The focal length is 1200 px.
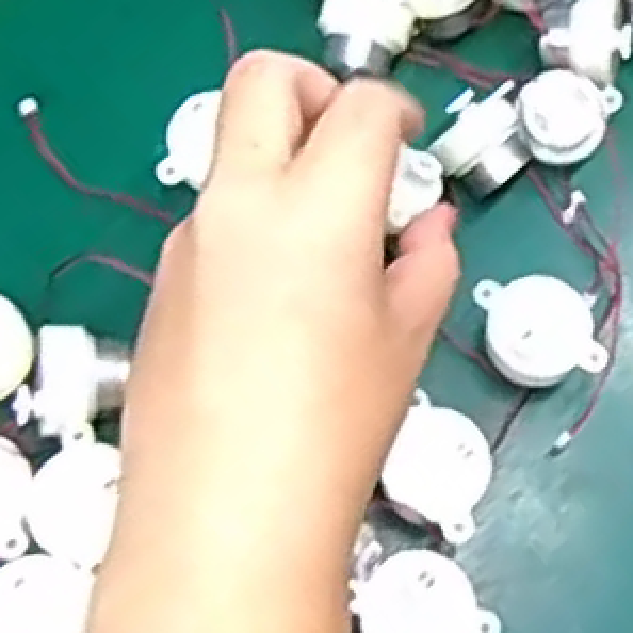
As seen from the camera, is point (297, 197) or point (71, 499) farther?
point (71, 499)

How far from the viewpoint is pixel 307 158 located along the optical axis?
0.314 meters

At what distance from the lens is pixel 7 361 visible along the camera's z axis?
37.3cm

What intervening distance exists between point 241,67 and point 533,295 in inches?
4.53

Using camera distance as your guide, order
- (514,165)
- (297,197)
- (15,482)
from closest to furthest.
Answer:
1. (297,197)
2. (15,482)
3. (514,165)

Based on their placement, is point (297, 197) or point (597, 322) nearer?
point (297, 197)

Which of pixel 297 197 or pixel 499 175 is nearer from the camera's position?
pixel 297 197

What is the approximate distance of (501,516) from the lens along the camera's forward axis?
0.381 m

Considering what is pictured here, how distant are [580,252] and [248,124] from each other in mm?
135

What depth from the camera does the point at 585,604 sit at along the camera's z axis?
377mm

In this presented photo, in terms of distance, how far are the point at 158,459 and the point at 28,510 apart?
2.58 inches

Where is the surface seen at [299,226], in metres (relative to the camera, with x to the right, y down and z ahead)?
(-0.004, -0.023, 0.306)

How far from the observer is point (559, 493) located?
38.2cm

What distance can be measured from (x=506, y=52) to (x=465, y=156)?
2.35 inches

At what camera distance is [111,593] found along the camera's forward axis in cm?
30.7

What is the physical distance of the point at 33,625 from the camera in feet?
1.144

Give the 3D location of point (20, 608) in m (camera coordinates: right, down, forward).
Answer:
(-0.079, 0.078, 0.349)

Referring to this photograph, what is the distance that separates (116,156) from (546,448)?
22.7 cm

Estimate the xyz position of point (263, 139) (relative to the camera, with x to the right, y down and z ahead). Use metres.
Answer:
(-0.014, -0.047, 0.320)

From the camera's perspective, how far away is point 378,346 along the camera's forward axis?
31.4 centimetres

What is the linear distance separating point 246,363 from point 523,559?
0.423ft

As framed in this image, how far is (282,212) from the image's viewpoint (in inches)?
12.05

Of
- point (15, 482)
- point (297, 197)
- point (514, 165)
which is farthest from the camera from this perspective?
point (514, 165)
